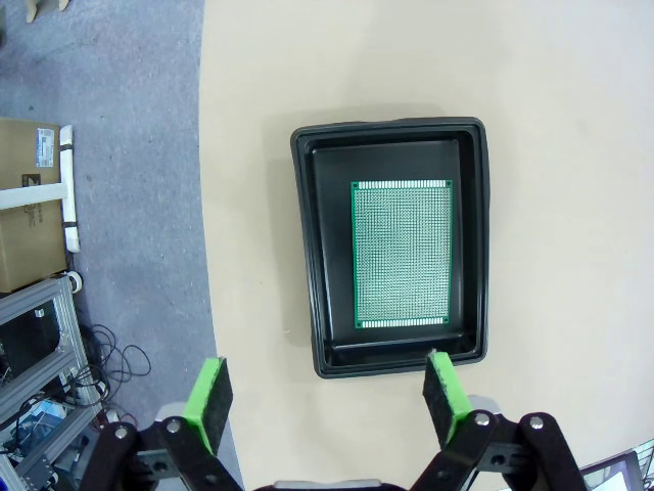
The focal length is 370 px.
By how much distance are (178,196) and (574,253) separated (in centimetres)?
114.0

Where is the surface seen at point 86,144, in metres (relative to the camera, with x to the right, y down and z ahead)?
(-0.890, -0.390, 1.117)

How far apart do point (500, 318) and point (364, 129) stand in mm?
199

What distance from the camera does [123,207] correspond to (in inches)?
45.80

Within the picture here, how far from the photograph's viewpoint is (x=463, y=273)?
285 mm

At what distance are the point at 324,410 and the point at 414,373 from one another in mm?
90

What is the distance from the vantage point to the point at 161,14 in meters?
1.008

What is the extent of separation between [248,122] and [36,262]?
1254 millimetres

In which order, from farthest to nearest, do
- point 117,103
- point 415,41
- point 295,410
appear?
point 117,103 > point 295,410 > point 415,41

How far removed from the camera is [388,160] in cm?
26.8

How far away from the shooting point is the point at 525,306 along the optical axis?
0.293 metres

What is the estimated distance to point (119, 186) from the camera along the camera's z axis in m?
1.147

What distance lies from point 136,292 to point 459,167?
1276 mm

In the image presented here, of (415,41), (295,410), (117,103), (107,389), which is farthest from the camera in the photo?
(107,389)

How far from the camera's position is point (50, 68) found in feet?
3.440

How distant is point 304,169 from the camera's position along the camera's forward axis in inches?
9.63

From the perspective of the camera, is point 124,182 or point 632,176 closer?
point 632,176

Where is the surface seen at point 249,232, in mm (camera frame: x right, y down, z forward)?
(-61, -14, 287)

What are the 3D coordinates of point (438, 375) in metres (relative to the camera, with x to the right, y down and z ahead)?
(0.039, 0.044, 0.121)

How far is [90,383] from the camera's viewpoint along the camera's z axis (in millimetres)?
1204

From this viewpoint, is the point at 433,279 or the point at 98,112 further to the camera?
the point at 98,112

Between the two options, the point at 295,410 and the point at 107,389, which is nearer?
the point at 295,410

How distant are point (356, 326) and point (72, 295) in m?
1.325
